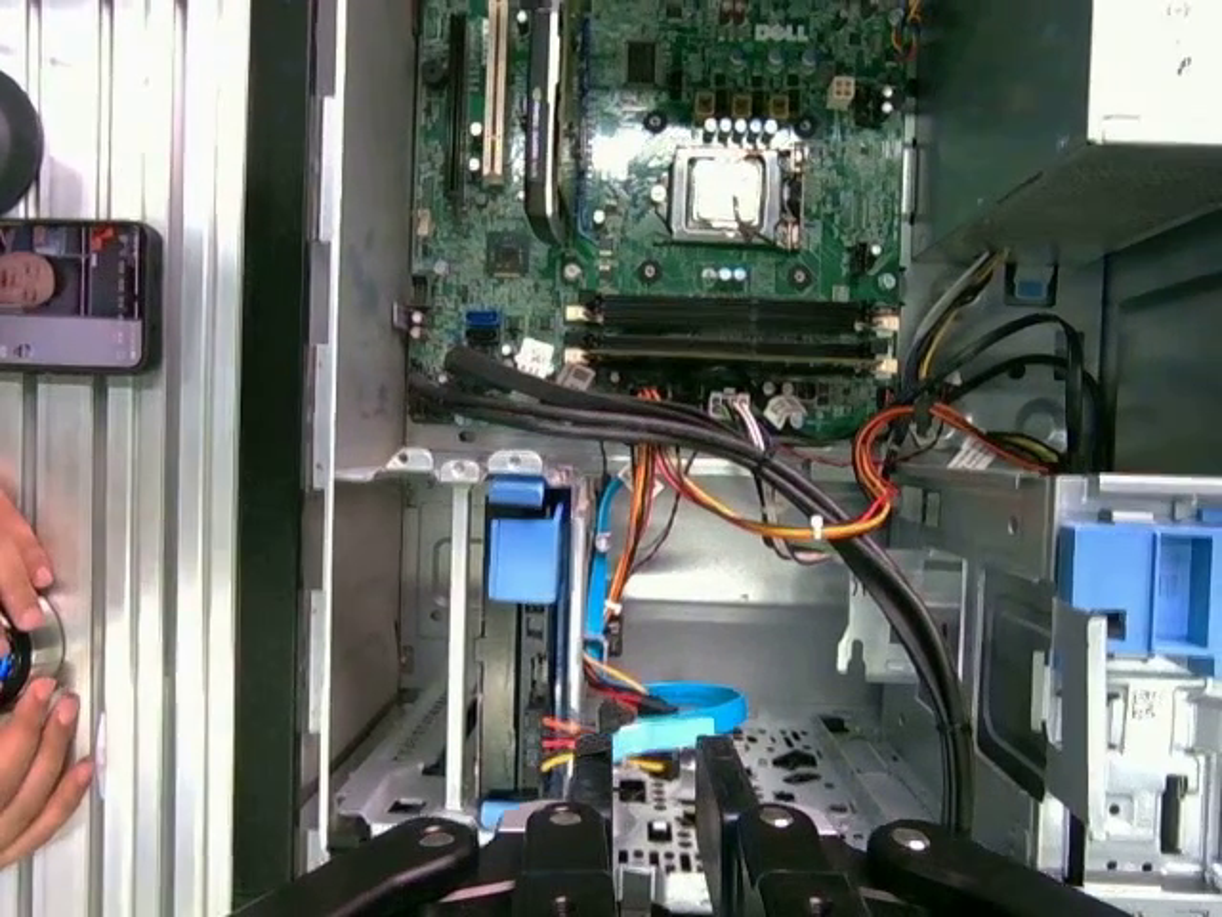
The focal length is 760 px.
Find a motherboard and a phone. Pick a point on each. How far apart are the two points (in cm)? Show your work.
Motherboard: at (659, 205), depth ~ 37.7 cm
Phone: at (79, 277), depth ~ 38.9 cm
Gap across the image ~ 30.3 cm
Depth gap = 38.9 - 37.7 = 1.2 cm
Distance = sqrt(gap across the image**2 + depth gap**2) = sqrt(30.3**2 + 1.2**2) = 30.3 cm
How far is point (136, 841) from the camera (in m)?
0.409
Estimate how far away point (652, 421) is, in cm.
31.3
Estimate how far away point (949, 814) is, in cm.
25.9
